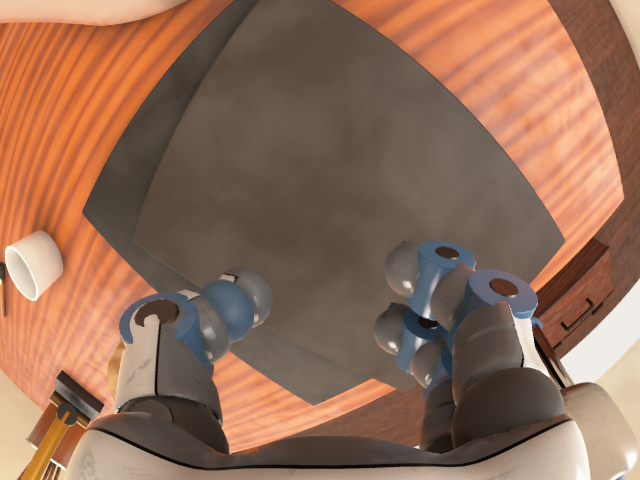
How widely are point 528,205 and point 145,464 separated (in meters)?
0.211

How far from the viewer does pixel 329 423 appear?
63.21 inches

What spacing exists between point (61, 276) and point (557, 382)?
0.921 metres

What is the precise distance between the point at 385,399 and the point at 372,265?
165.6cm

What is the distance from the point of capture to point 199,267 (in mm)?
171

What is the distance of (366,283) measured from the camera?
174 millimetres

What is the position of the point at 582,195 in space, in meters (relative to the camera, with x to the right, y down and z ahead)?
(0.264, -0.045, 0.194)

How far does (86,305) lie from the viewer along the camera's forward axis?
0.261 meters

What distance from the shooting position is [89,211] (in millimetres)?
181

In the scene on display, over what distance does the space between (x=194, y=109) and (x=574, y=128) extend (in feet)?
0.999

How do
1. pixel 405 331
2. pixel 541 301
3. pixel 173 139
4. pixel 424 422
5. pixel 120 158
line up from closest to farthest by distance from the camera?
pixel 424 422 → pixel 405 331 → pixel 173 139 → pixel 120 158 → pixel 541 301

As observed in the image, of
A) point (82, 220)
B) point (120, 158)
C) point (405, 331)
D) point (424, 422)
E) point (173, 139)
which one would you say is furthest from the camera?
point (82, 220)

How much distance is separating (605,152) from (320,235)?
1.005ft

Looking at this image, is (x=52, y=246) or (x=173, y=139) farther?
(x=52, y=246)

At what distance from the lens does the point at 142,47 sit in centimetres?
15.3

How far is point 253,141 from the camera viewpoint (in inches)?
5.48

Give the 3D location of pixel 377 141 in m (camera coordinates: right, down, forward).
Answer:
(0.030, -0.051, 0.138)

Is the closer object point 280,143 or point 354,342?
point 280,143

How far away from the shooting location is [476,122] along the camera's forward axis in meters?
0.131

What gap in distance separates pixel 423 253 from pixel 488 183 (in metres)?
0.094

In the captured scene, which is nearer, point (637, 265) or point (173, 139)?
point (173, 139)

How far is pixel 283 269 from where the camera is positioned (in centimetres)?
17.1

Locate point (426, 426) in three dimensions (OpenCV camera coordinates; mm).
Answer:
(32, 56, 67)
